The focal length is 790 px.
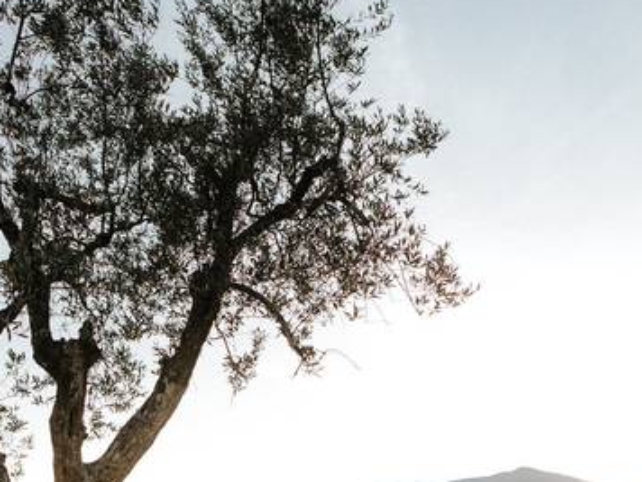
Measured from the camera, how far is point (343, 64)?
9.94 meters

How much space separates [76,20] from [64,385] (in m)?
4.43

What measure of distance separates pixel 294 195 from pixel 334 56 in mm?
1738

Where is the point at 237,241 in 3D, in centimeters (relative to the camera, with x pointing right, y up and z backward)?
(-103, -2, -937)

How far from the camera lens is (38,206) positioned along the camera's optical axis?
8960mm

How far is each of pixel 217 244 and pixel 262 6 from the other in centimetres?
288

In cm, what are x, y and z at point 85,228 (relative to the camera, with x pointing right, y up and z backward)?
(-281, 14, -920)

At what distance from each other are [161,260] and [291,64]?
2.78 meters

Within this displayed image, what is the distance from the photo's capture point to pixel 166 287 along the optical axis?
376 inches

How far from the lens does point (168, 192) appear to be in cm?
908

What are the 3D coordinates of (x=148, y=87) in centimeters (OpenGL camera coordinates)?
(-209, 178, -952)

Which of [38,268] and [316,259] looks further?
[316,259]

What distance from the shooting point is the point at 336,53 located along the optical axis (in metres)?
9.94

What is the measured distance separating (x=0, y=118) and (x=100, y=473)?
178 inches

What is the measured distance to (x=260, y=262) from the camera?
10218 millimetres

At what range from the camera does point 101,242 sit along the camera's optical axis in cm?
900

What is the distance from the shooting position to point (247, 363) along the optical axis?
34.6 feet

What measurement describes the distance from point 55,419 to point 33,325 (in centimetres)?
113

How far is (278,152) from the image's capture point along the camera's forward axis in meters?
9.55
